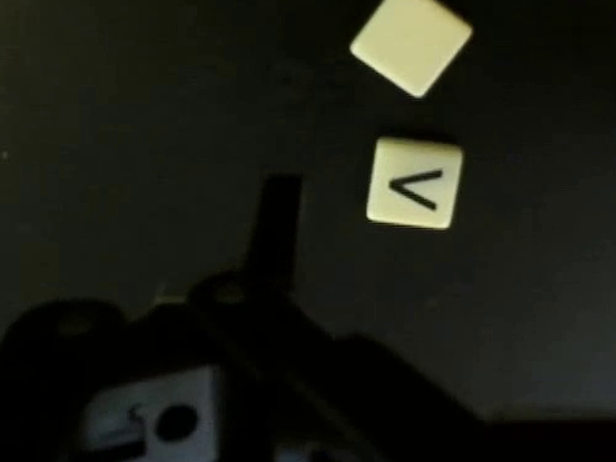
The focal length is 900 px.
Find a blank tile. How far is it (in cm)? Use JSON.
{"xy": [412, 37], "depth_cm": 19.1}
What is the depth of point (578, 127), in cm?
20.0
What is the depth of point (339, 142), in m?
0.199
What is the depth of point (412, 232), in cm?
20.7
